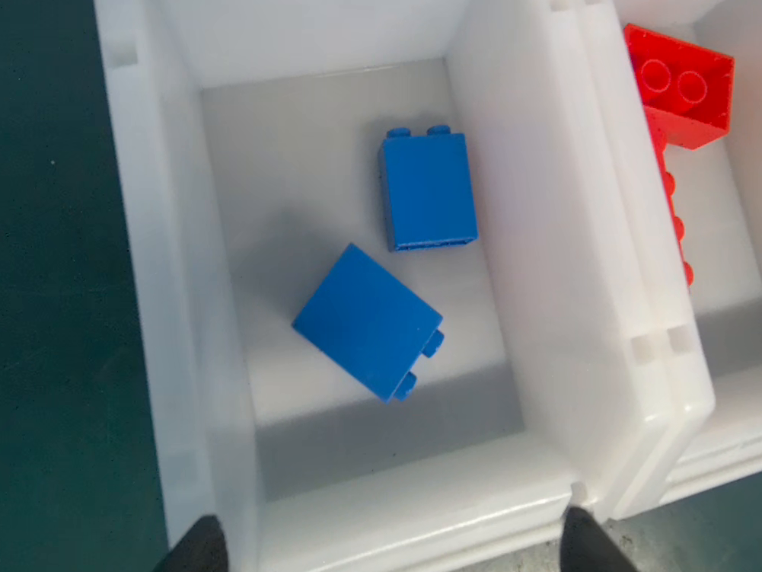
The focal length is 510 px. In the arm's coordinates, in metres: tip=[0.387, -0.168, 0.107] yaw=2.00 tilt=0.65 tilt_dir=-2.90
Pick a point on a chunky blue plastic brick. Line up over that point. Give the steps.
Chunky blue plastic brick: at (371, 324)
Spot straight below the gripper: (350, 415)
Gap right in the image ≈ 0.004 m
Gap up in the image ≈ 0.031 m
Image right, in the arm's axes = (cos(yaw), sin(yaw)) = (cos(2.00), sin(2.00)) = (-0.416, 0.909)
Image up, in the arm's axes = (-sin(yaw), cos(yaw)) = (-0.909, -0.416)
Move = gap right · image right + gap up · image up = 0.004 · (-0.416, 0.909) + 0.031 · (-0.909, -0.416) = (-0.030, -0.009) m
New position = tip + move = (0.387, -0.168) + (-0.030, -0.009) = (0.357, -0.177) m
Distance to move = √((-0.030)² + (-0.009)²) = 0.031 m
Already lined up (within 0.02 m)? 0.031 ≥ 0.02, so no
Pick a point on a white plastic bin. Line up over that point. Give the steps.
White plastic bin: at (305, 23)
Spot straight below the gripper: (350, 415)
Gap right in the image ≈ -0.018 m
Gap up in the image ≈ 0.121 m
Image right, in the arm's axes = (cos(yaw), sin(yaw)) = (cos(2.00), sin(2.00)) = (-0.416, 0.909)
Image up, in the arm's axes = (-sin(yaw), cos(yaw)) = (-0.909, -0.416)
Move = gap right · image right + gap up · image up = -0.018 · (-0.416, 0.909) + 0.121 · (-0.909, -0.416) = (-0.103, -0.067) m
New position = tip + move = (0.387, -0.168) + (-0.103, -0.067) = (0.284, -0.235) m
Distance to move = √((-0.103)² + (-0.067)²) = 0.123 m
Already lined up (within 0.02 m)? 0.123 ≥ 0.02, so no
